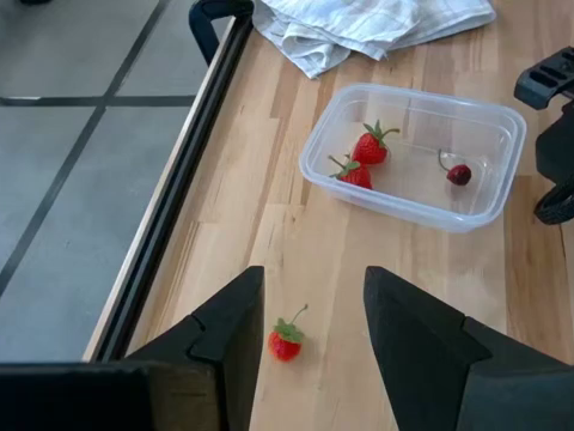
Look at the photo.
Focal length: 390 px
Query: Depth-wise, which is further back, point (x=490, y=182) or point (x=529, y=274)?
Result: Point (x=490, y=182).
Query: From the camera, how far is point (x=150, y=162)?
Result: 173.5 centimetres.
Query: From the camera, how far is point (x=484, y=319)?
Result: 29.8 centimetres.
Query: camera-to-point (x=146, y=186) minus camera-to-point (x=325, y=43)?
Result: 118.0 centimetres.
